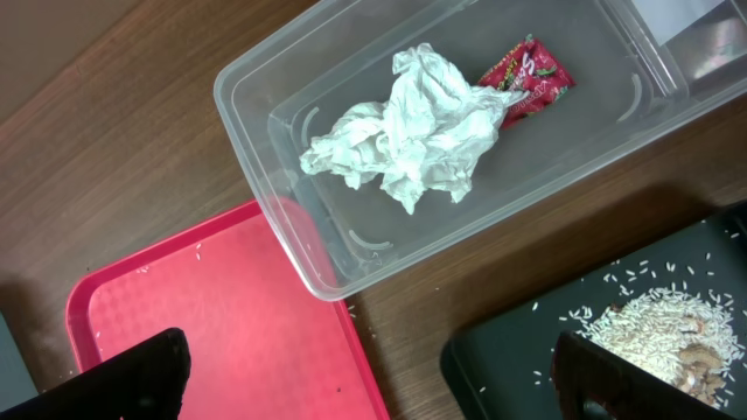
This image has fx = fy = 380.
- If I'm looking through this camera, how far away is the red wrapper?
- 0.307 meters
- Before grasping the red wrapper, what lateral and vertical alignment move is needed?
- 0.129 meters right and 0.045 meters up
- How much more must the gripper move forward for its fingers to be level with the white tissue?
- 0.229 meters
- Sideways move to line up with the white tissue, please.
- 0.035 meters right
